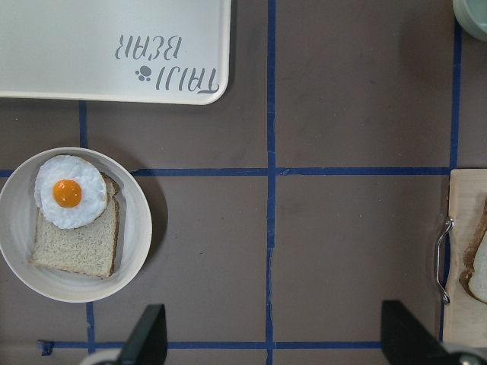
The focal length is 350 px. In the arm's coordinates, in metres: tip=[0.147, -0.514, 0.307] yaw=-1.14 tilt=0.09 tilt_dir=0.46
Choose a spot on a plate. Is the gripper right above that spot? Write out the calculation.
Plate: at (56, 284)
Going straight down, the gripper lands at: (255, 220)
Offset right in the picture ~ -0.261 m
Offset up in the picture ~ -0.076 m
Picture right, in the arm's axes = (cos(yaw), sin(yaw)) = (cos(-1.14), sin(-1.14)) = (0.418, -0.909)
Picture up, in the arm's axes = (-sin(yaw), cos(yaw)) = (0.909, 0.418)
Move = offset right * picture right + offset up * picture up = -0.261 * (0.418, -0.909) + (-0.076) * (0.909, 0.418) = (-0.178, 0.205) m
New position = tip + move = (0.147, -0.514) + (-0.178, 0.205) = (-0.031, -0.309) m
Distance to move = sqrt((-0.178)**2 + 0.205**2) = 0.271 m
Lined up (within 0.02 m)? 0.271 >= 0.02, so no
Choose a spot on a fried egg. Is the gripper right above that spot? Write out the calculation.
Fried egg: at (70, 188)
Going straight down, the gripper lands at: (255, 220)
Offset right in the picture ~ -0.226 m
Offset up in the picture ~ 0.050 m
Picture right, in the arm's axes = (cos(yaw), sin(yaw)) = (cos(-1.14), sin(-1.14)) = (0.418, -0.909)
Picture up, in the arm's axes = (-sin(yaw), cos(yaw)) = (0.909, 0.418)
Move = offset right * picture right + offset up * picture up = -0.226 * (0.418, -0.909) + 0.050 * (0.909, 0.418) = (-0.049, 0.226) m
New position = tip + move = (0.147, -0.514) + (-0.049, 0.226) = (0.098, -0.288) m
Distance to move = sqrt((-0.049)**2 + 0.226**2) = 0.231 m
Lined up (within 0.02 m)? 0.231 >= 0.02, so no
